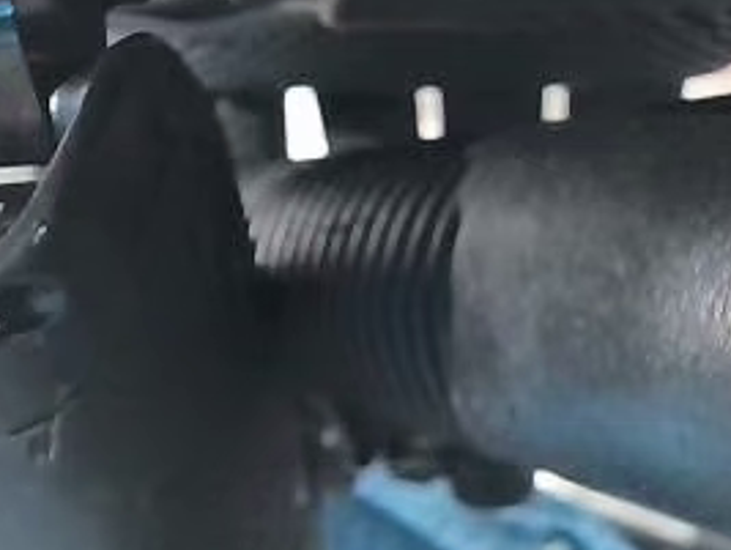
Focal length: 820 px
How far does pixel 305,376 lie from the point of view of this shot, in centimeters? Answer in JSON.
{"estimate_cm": 8.2}
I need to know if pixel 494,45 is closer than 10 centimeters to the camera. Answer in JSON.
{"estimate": true}
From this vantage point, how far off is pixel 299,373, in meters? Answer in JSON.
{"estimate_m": 0.082}
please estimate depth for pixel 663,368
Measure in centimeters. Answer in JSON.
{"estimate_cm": 6.1}
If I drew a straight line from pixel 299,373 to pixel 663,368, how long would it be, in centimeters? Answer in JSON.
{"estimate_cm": 3.6}
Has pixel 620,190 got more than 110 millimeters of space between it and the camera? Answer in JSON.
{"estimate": false}
